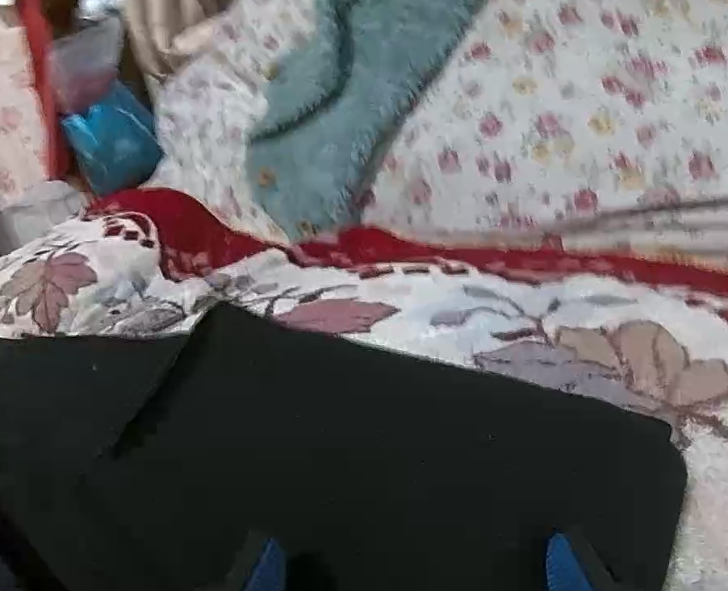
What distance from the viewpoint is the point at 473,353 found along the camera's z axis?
247 millimetres

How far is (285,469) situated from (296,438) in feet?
0.04

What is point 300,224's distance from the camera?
643mm

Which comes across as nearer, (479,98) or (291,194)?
(479,98)

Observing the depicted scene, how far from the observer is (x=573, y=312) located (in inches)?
10.23

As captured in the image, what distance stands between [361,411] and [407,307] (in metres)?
0.16

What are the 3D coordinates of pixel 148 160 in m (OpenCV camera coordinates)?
(-0.535, -0.360, 1.138)

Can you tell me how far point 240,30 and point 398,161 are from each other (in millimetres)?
472

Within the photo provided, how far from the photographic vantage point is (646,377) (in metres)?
0.19

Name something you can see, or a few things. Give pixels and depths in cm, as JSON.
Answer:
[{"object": "pants", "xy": [402, 486], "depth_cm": 13.4}]

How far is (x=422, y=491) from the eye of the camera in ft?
0.43

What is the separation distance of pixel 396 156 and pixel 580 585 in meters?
0.53

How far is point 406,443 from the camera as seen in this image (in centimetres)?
14.7

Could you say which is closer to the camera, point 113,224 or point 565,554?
point 565,554

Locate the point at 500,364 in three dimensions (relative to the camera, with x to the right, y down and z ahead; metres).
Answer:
(0.065, 0.032, 0.230)

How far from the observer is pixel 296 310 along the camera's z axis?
0.35m

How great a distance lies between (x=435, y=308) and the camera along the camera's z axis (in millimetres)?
308

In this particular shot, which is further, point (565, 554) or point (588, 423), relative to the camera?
point (588, 423)
